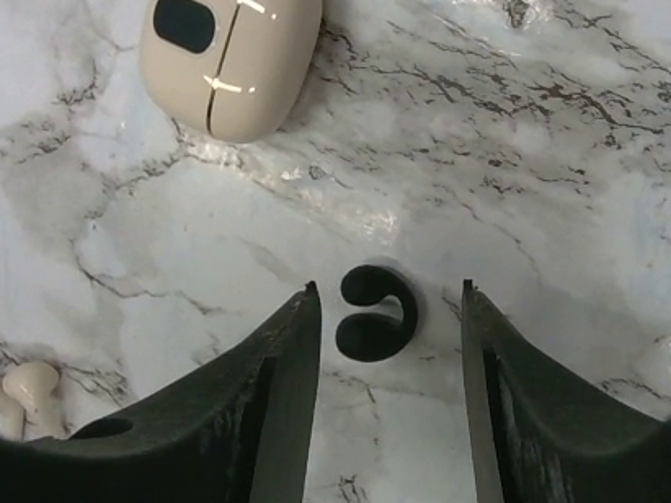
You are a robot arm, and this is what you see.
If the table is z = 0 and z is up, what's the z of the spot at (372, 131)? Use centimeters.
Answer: roughly 0.0 cm
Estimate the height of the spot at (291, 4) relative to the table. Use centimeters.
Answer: roughly 1.9 cm
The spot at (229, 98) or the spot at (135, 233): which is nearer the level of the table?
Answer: the spot at (135, 233)
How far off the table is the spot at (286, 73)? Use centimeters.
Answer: roughly 1.6 cm
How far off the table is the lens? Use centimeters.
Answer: roughly 16.9 cm
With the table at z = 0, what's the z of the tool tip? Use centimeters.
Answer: roughly 3.4 cm
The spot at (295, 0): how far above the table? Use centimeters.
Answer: roughly 1.8 cm
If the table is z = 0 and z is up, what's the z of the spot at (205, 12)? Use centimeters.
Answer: roughly 2.4 cm
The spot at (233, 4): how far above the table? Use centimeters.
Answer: roughly 2.4 cm
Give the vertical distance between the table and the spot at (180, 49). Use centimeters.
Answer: roughly 2.4 cm
